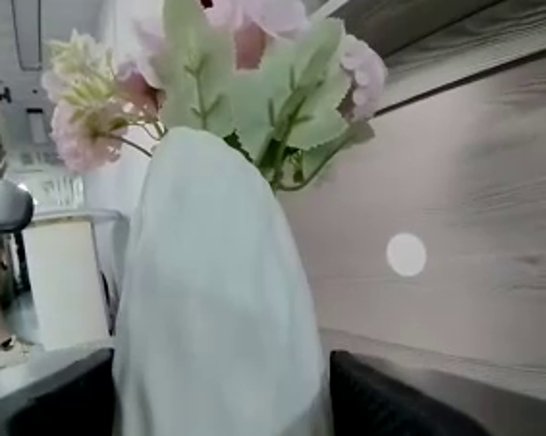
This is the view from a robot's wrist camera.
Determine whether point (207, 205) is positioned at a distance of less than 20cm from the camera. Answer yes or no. Yes.
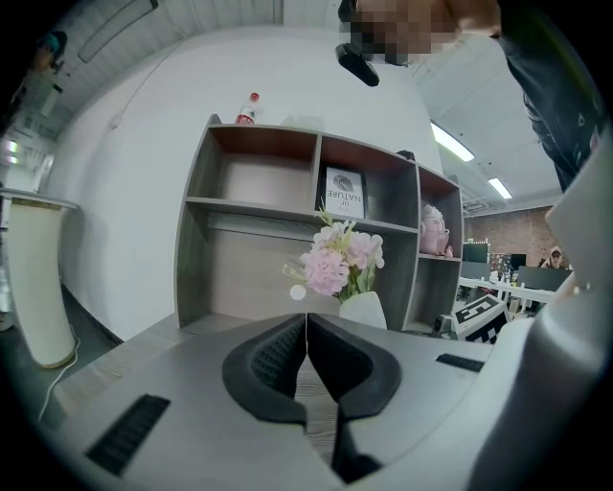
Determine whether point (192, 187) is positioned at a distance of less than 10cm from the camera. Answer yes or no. No.
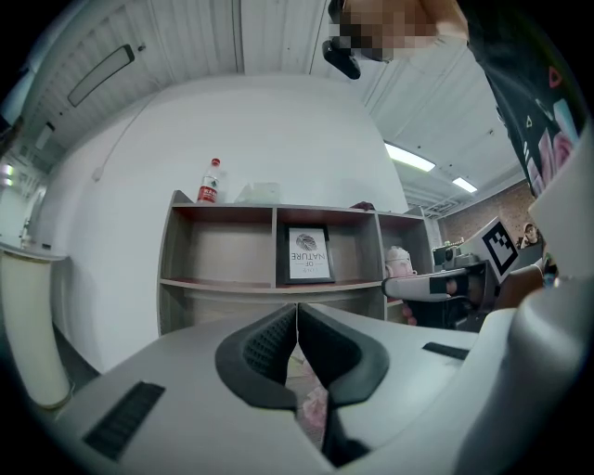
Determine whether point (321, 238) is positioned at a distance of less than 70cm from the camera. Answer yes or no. Yes.
